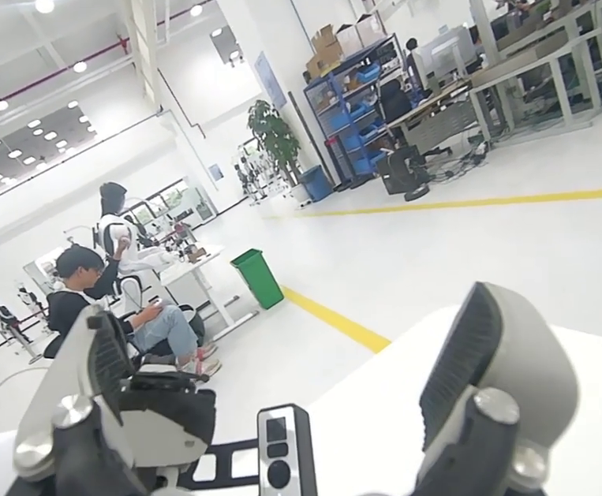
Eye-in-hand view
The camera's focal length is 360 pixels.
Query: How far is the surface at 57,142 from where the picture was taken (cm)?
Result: Somewhere near 631.9 centimeters.
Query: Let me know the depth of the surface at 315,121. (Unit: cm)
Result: The surface at 315,121 sits about 508.6 centimeters away.
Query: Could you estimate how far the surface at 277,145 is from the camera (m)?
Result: 5.595 meters from the camera.
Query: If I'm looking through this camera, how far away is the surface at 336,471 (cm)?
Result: That's 41.6 centimeters.
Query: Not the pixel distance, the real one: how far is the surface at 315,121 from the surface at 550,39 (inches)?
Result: ~102.2 inches
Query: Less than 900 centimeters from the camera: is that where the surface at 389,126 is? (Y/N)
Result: Y.
